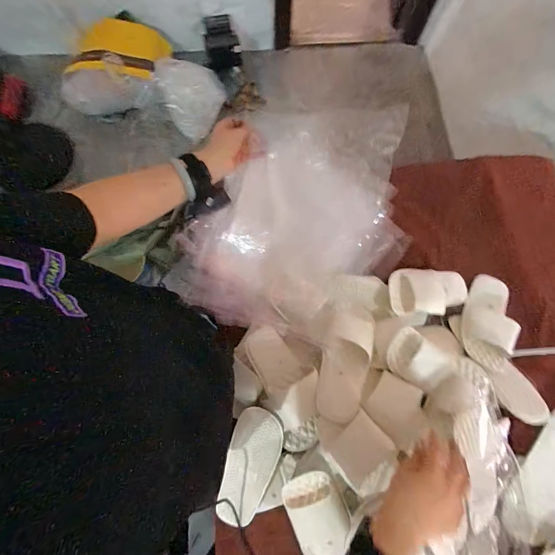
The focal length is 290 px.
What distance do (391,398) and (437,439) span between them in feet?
0.43

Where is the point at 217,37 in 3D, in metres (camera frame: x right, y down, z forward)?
(-0.347, -1.399, 1.678)

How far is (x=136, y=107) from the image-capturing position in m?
1.55

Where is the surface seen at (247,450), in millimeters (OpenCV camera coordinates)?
(-59, 344, 573)

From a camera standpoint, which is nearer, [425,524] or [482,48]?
[425,524]

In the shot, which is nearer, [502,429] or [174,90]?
[502,429]

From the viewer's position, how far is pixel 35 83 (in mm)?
1620

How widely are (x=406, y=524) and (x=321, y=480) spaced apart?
0.618 ft

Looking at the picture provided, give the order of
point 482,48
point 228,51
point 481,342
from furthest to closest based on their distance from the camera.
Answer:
point 228,51 → point 482,48 → point 481,342

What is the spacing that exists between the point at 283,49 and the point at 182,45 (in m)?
0.61

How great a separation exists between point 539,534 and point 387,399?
40.9 cm

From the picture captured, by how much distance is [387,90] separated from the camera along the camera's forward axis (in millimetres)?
1767

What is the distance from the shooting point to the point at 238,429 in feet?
1.87

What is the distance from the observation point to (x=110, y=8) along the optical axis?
1.59m

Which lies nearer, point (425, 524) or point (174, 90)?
point (425, 524)

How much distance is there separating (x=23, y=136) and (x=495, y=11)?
2648 mm

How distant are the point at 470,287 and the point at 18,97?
7.847ft

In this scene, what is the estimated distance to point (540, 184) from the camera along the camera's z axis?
2.534 ft

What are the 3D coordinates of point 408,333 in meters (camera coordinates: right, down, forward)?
(0.259, 0.110, 0.568)

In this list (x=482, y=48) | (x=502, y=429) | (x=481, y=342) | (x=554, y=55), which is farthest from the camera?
(x=482, y=48)

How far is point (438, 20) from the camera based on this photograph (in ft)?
5.58

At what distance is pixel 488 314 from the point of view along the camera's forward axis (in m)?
0.67

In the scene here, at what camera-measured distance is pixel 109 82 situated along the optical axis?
4.961 ft
